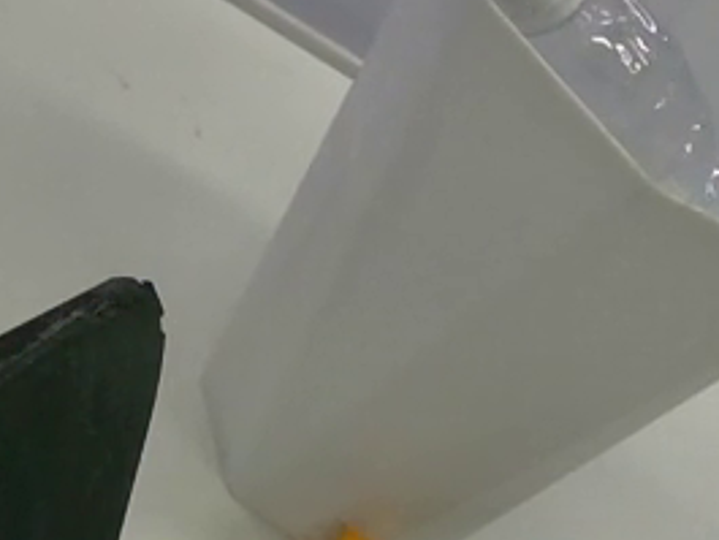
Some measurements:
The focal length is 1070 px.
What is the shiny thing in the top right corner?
Something clear and crinkly, like plastic

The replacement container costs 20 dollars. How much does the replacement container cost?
The replacement container costs 20 dollars.

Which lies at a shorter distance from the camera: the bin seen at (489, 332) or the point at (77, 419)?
The point at (77, 419).

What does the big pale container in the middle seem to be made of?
It seems to be made of translucent white plastic.

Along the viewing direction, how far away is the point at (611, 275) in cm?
About 32.8 centimetres.

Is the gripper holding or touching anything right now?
No, the dark finger in view isn't visibly holding or touching anything.

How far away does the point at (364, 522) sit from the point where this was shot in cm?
About 47.5 centimetres.

